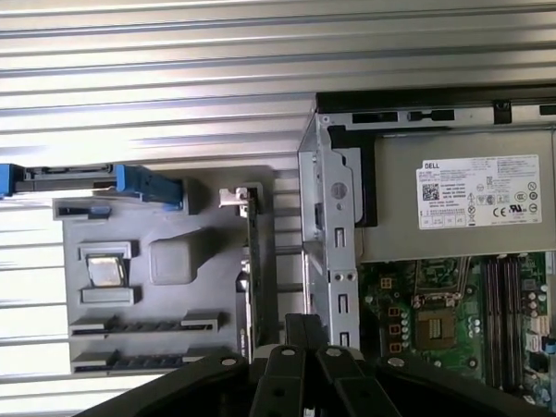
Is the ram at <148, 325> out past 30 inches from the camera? nope
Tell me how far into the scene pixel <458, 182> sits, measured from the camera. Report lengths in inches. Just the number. 8.9
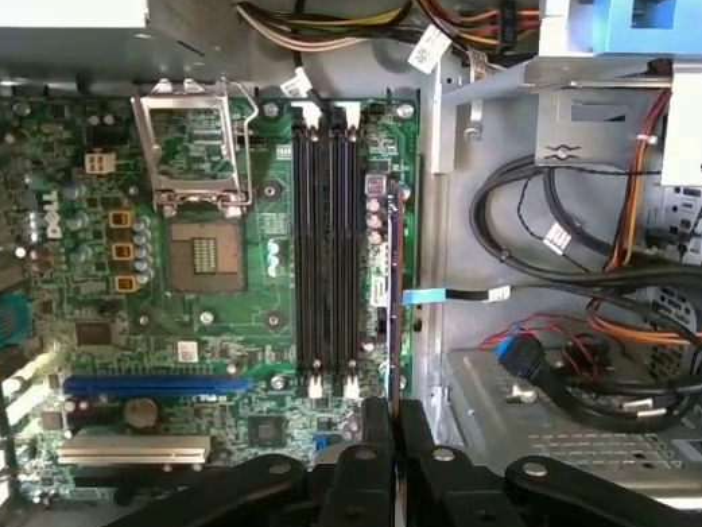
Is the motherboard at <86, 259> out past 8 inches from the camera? yep
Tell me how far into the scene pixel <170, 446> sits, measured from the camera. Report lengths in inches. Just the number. 12.5
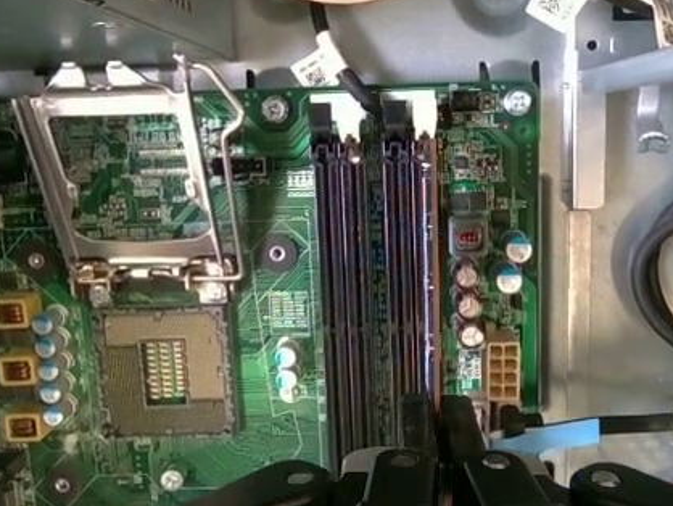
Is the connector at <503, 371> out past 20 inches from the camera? nope
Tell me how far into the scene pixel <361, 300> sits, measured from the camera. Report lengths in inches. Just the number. 7.6
